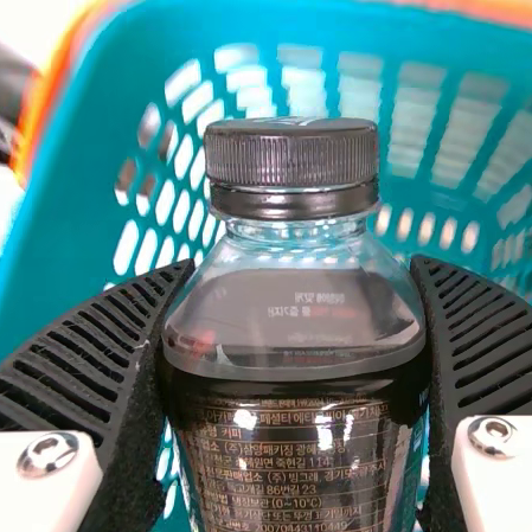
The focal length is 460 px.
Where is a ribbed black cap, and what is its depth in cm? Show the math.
Position in the image: (257, 158)
Edge pixels: (206, 168), (377, 168)
Span in pixels = 377 - 206 = 171 px
Physical span ~ 3.6 cm
Distance from the camera = focal length * physical span / span in pixels = 460 * 3.6 / 171 = 9.7 cm
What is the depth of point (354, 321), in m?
0.091
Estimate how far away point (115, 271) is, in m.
0.224
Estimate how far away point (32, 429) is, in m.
0.075
